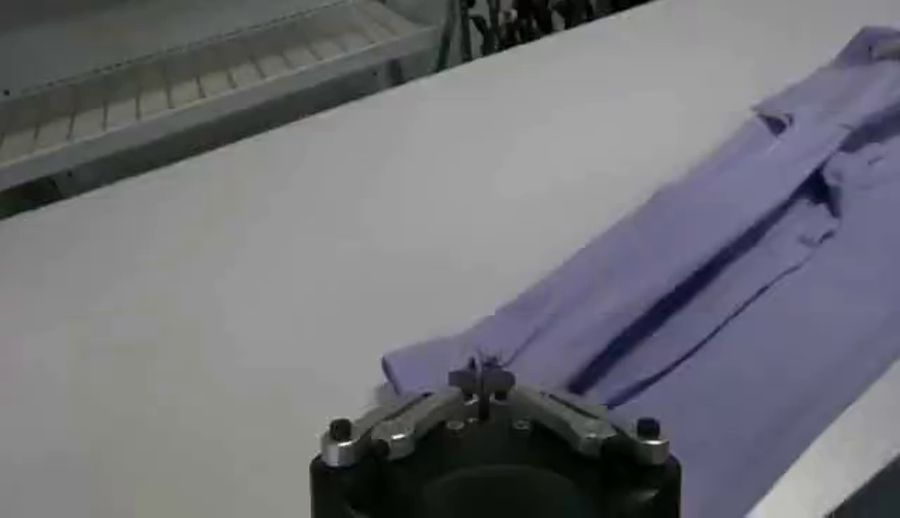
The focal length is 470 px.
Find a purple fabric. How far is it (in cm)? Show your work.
Location: (713, 321)
Opposite edges: (644, 205), (806, 444)
Size in pixels = √((806 - 644)² + (444 - 205)²) = 289 px
Real size ≈ 18.5 cm
Distance from the camera = focal length × real size / size in pixels = 470 × 18.5 / 289 = 30.1 cm
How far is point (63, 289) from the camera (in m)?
0.405
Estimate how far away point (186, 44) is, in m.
1.095
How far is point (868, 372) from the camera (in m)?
0.252
